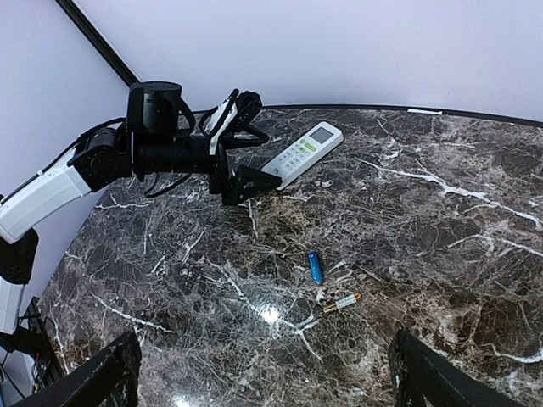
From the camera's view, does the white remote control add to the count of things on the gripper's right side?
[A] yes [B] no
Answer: [A] yes
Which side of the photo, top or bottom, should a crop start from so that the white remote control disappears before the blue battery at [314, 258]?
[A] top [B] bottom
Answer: [A] top
